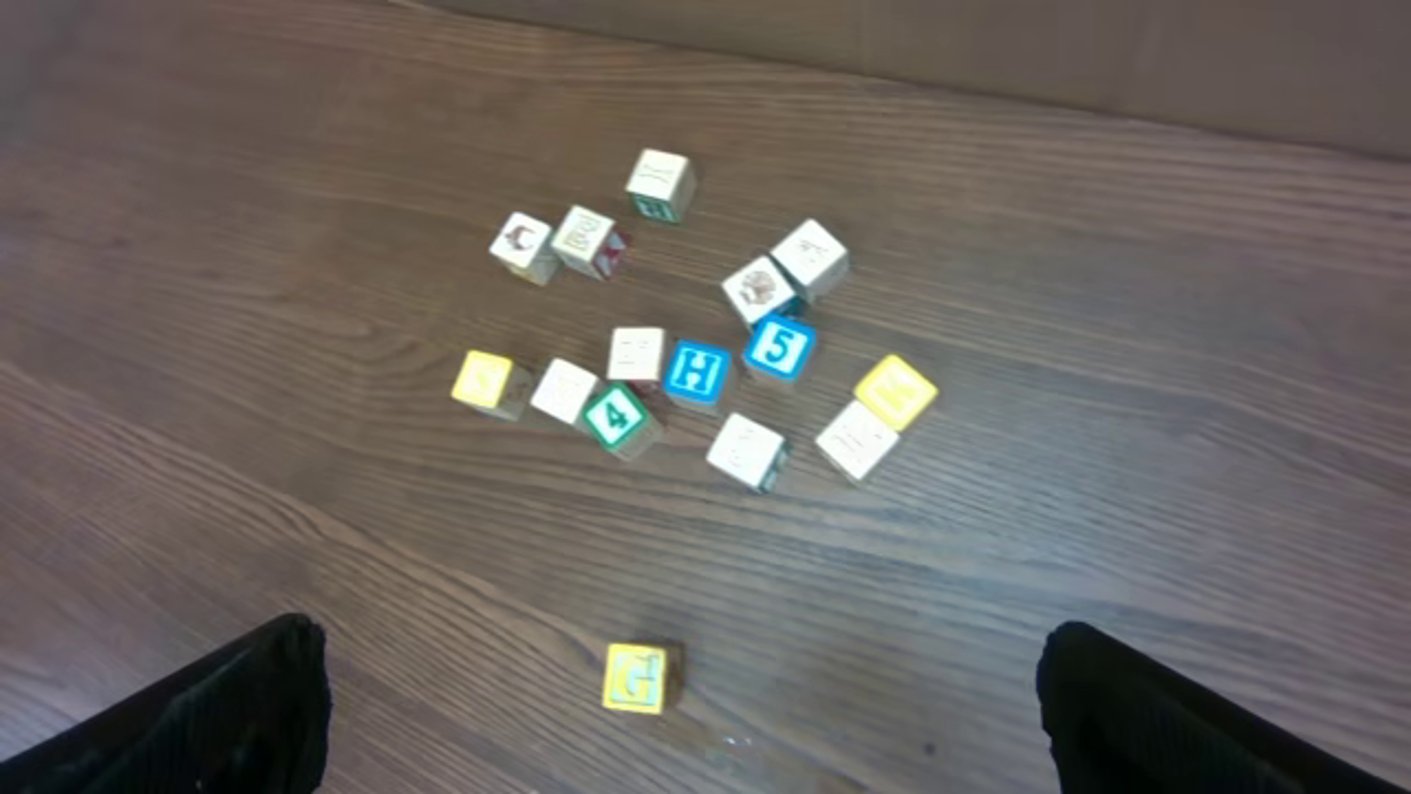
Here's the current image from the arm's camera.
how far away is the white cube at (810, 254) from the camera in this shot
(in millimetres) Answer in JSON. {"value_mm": 391}
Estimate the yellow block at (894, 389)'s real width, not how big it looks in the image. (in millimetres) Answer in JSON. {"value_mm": 30}
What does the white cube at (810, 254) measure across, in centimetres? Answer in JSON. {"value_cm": 3.1}
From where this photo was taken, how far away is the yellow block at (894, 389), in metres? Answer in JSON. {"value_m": 0.356}
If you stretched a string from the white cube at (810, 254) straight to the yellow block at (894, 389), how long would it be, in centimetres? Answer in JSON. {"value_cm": 8.9}
